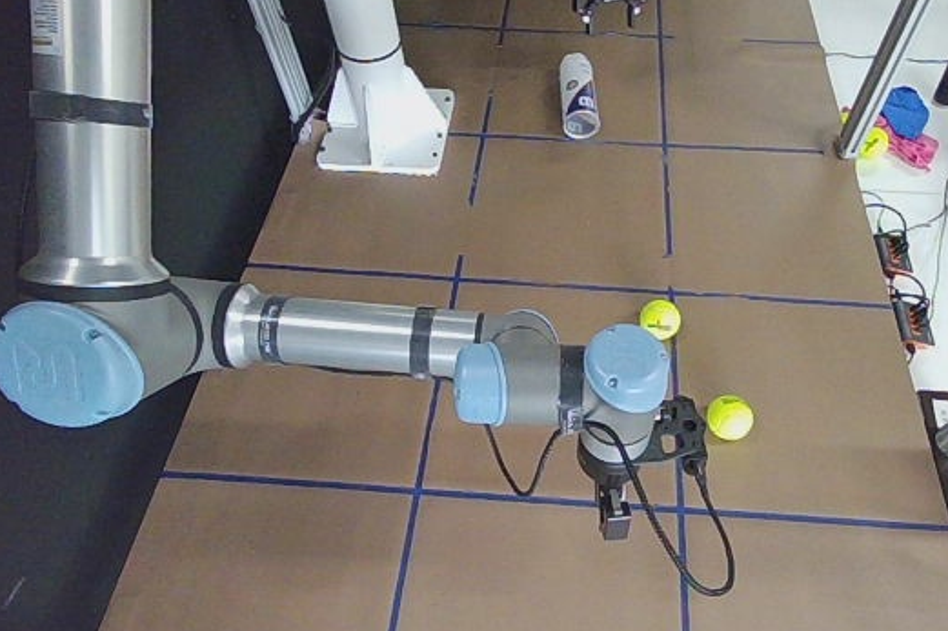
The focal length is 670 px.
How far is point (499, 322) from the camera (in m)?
0.733
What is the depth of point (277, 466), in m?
1.046
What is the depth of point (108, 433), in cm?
104.4
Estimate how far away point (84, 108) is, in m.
0.549
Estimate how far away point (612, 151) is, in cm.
145.4
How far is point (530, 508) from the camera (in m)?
1.004
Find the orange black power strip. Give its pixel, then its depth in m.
(892, 248), 1.383 m
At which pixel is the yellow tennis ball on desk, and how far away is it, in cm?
(877, 140), 154.6 cm
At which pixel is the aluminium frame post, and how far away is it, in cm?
(908, 26), 117.9 cm
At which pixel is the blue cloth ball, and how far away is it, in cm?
(905, 110), 166.2 cm
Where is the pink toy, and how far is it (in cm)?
(919, 151), 156.8 cm
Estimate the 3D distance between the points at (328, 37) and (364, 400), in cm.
70.4
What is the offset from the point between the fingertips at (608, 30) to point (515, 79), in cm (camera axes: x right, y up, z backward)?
-19.8, -2.3, -22.8
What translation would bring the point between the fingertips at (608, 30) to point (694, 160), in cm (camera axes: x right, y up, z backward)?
19.1, -24.9, -7.8
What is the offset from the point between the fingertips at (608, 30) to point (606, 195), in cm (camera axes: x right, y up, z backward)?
-0.2, -33.3, -1.5
